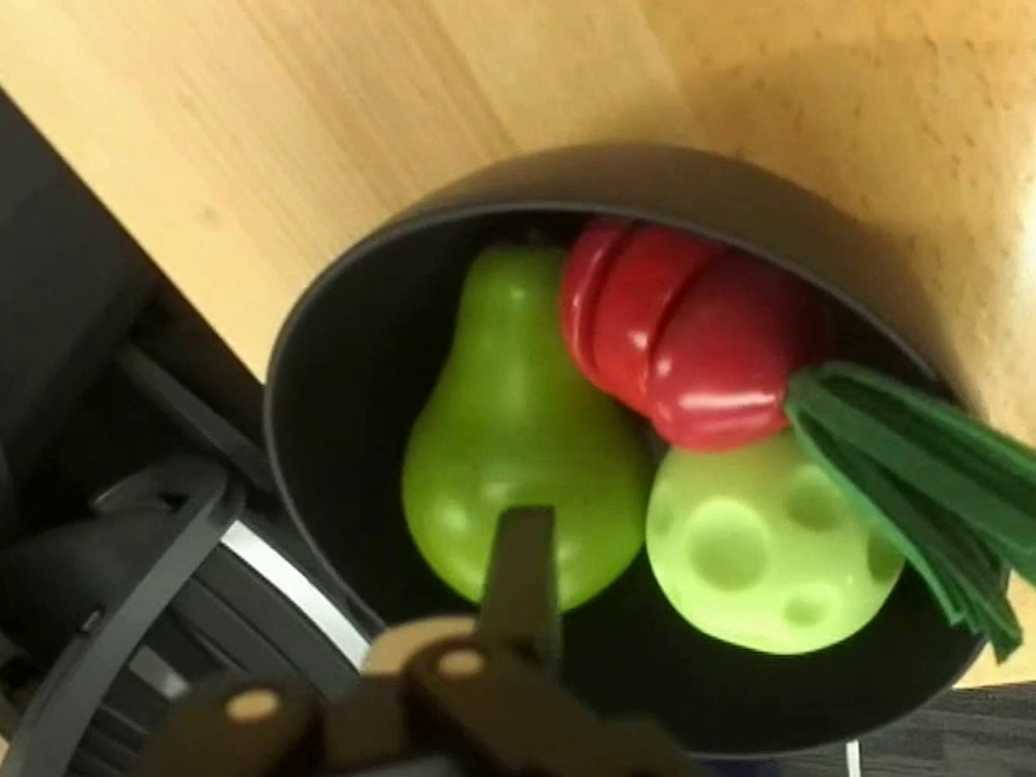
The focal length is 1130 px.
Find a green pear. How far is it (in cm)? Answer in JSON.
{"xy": [516, 428], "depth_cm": 26.2}
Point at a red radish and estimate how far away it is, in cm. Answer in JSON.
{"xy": [697, 337], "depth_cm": 22.3}
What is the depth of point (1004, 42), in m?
0.222
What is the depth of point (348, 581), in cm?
27.6
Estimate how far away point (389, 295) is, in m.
0.251
